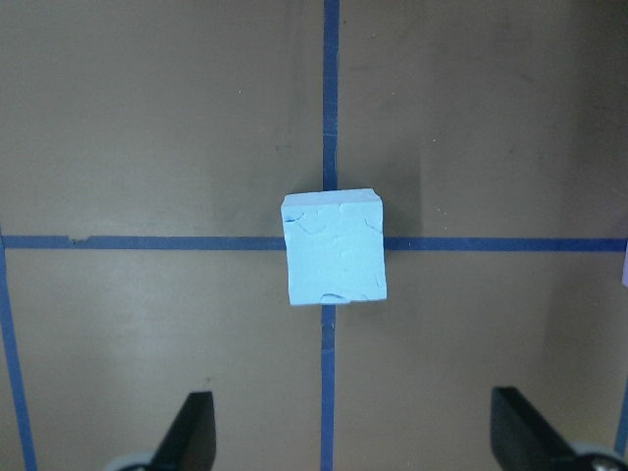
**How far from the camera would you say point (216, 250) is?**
~13.1 inches

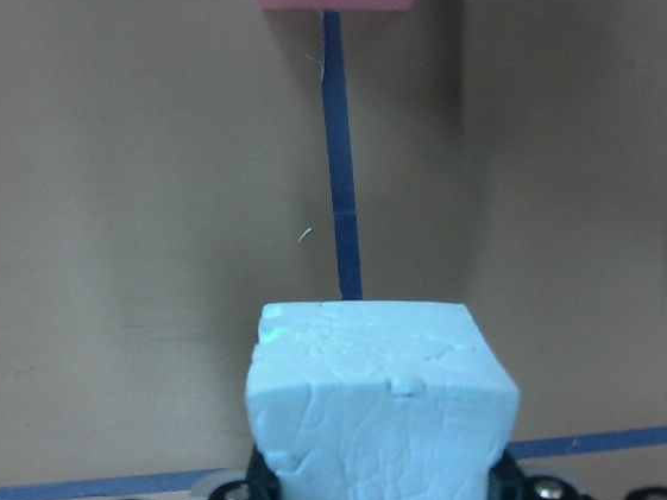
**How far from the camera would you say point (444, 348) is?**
~5.3 inches

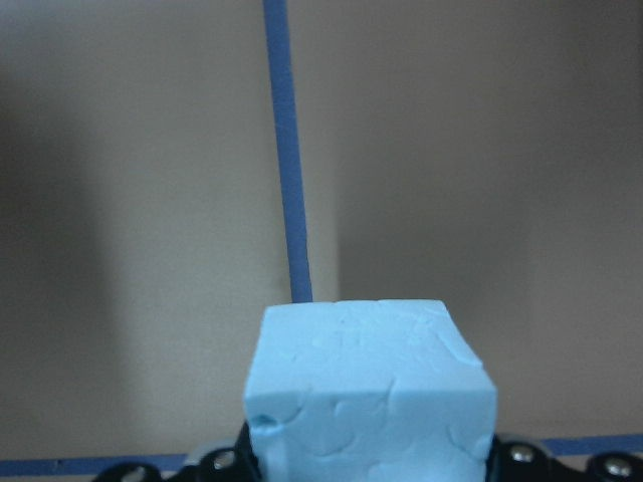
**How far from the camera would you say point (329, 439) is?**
~4.4 inches

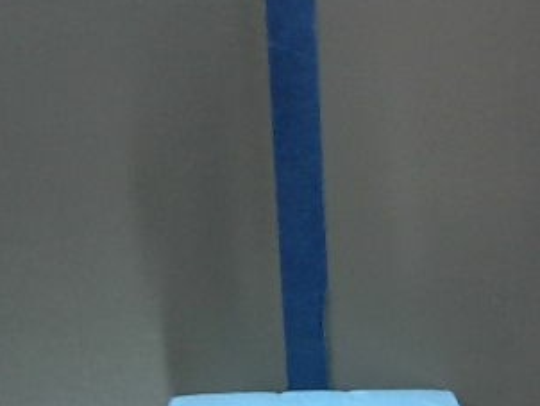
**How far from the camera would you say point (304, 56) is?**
~6.7 inches

